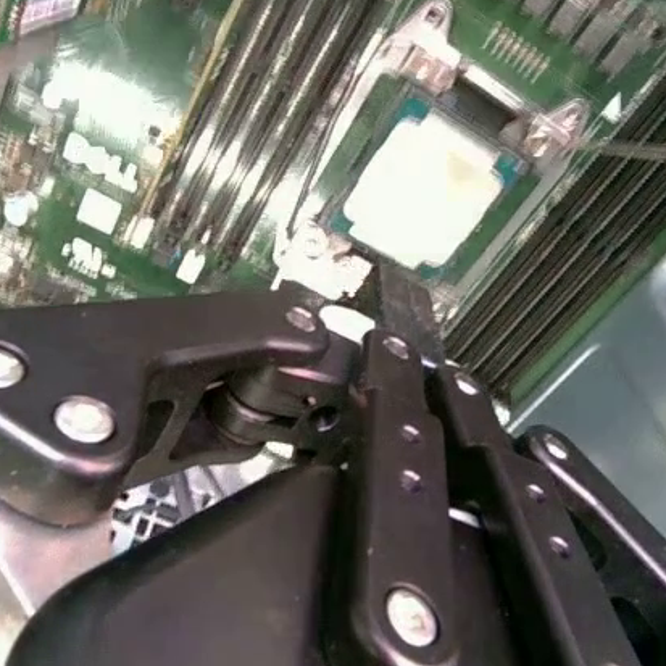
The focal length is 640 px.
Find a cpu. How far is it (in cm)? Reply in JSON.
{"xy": [423, 189], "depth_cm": 21.5}
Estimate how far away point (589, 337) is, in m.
0.254
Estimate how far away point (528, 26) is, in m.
0.194
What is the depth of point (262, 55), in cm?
19.8
